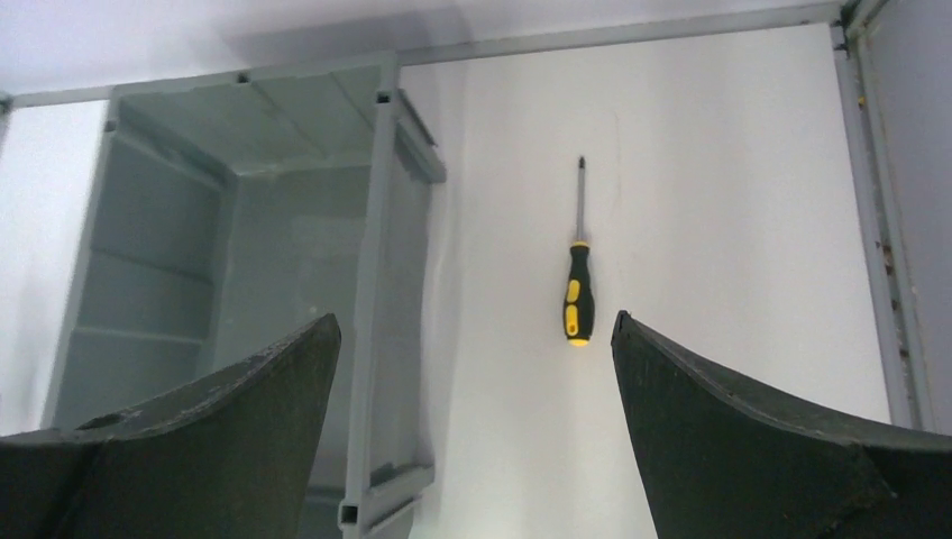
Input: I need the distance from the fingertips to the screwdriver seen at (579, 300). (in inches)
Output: 13.0
